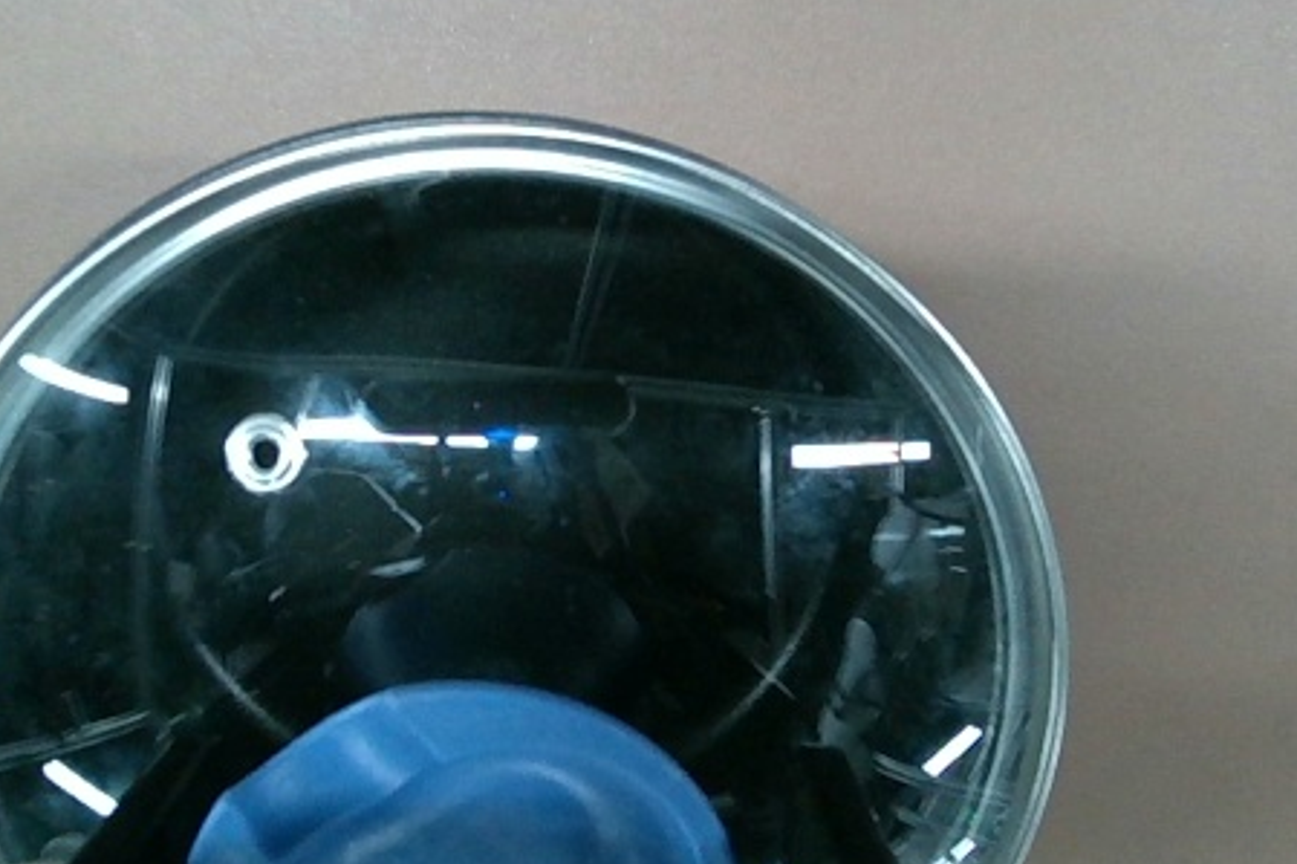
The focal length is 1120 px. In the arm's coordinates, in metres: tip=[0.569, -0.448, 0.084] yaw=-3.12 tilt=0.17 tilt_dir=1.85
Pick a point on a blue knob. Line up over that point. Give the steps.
Blue knob: at (463, 862)
Going straight down, the gripper lands at: (507, 779)
Error right in the image ≈ -0.004 m
Error up in the image ≈ 0.016 m (measured parallel to the ground, though from here the point appears below the landing spot)
Image right, in the arm's axes = (cos(yaw), sin(yaw)) = (cos(-3.12), sin(-3.12)) = (-1.000, -0.022)
Image up, in the arm's axes = (-sin(yaw), cos(yaw)) = (0.022, -1.000)
Move = error right × image right + error up × image up = -0.004 × (-1.000, -0.022) + 0.016 × (0.022, -1.000) = (0.004, -0.016) m
Target = tip + move = (0.569, -0.448) + (0.004, -0.016) = (0.573, -0.464) m
Distance to move = √(0.004² + (-0.016)²) = 0.016 m
Lined up already (within 0.02 m)? 0.016 < 0.02, so yes
